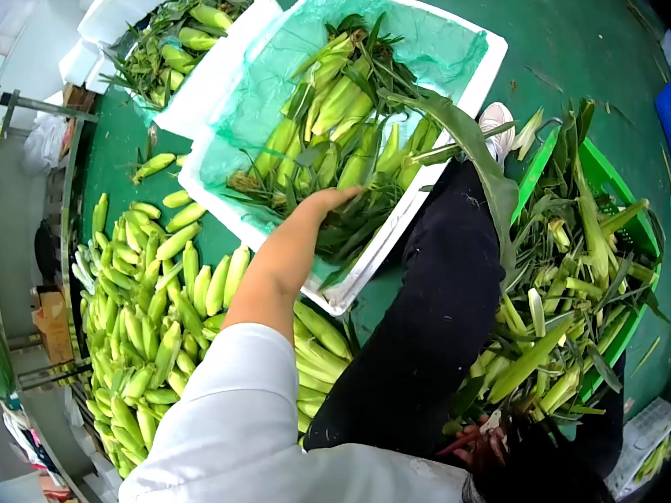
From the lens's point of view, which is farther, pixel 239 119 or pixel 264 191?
pixel 264 191

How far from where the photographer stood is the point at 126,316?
746mm

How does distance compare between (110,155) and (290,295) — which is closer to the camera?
(290,295)

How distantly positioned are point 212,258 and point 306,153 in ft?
1.590

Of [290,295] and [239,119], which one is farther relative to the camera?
[239,119]

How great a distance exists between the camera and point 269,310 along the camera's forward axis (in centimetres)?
29.2

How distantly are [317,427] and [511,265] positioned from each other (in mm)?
378

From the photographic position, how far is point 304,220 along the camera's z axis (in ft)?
1.472

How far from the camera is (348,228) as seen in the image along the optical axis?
598 mm

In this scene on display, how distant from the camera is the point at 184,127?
492mm

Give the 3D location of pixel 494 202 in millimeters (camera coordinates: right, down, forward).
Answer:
(214, -63, 315)

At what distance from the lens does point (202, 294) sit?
821 millimetres

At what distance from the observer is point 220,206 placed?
1.563 feet

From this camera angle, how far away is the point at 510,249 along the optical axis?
32.9 cm

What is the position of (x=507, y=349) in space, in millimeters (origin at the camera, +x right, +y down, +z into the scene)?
(308, 174, 387)

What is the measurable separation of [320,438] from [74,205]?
241.7 cm

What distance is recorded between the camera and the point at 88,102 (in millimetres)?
1120

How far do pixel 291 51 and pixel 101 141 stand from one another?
1.473 meters

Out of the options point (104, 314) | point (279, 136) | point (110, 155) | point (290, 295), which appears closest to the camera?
point (290, 295)

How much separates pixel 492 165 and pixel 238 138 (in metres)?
0.518

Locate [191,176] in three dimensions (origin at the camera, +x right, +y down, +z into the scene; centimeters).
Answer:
(-29.8, -15.7, 49.1)

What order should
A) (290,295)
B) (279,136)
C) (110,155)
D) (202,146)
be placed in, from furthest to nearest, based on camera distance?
(110,155)
(279,136)
(202,146)
(290,295)

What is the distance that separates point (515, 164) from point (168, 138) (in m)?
1.275
